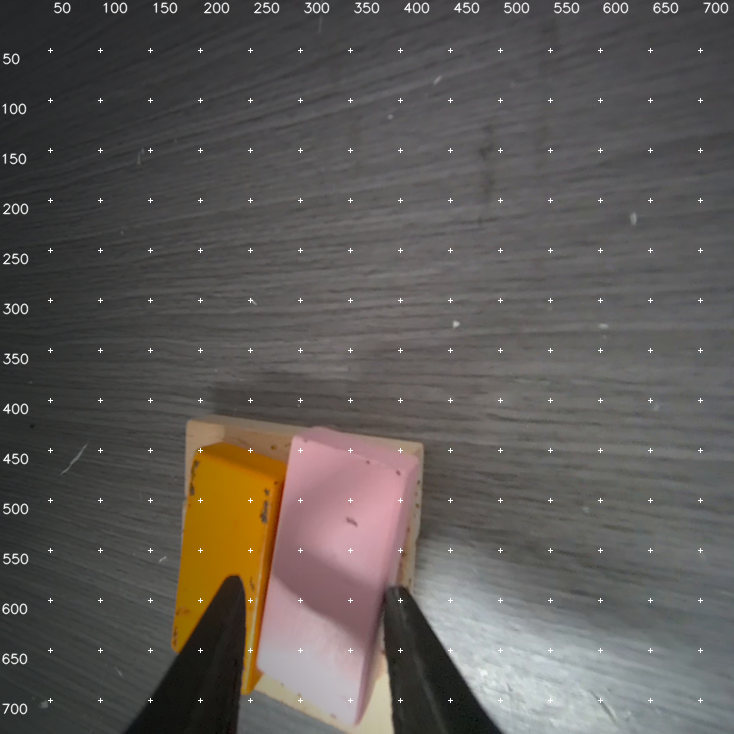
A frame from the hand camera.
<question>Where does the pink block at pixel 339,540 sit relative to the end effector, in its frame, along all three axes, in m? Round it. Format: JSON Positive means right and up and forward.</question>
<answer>{"right_m": 0.01, "up_m": 0.01, "forward_m": 0.01}</answer>
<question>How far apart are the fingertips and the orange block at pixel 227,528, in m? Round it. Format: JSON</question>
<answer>{"estimate_m": 0.03}</answer>
